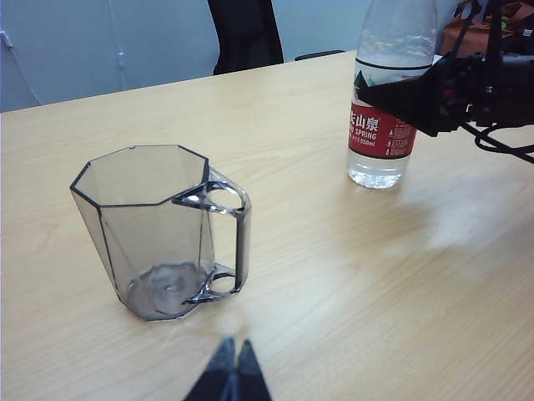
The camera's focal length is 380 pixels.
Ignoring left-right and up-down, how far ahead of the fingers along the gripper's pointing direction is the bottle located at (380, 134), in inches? Estimated 11.6 inches.
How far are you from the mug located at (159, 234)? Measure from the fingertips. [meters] It measures 0.142 meters.
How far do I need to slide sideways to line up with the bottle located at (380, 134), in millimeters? 111 millimeters right.
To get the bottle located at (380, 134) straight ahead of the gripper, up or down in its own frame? Go down.
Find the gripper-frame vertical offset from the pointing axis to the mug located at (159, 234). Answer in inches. Move 1.8 inches down.
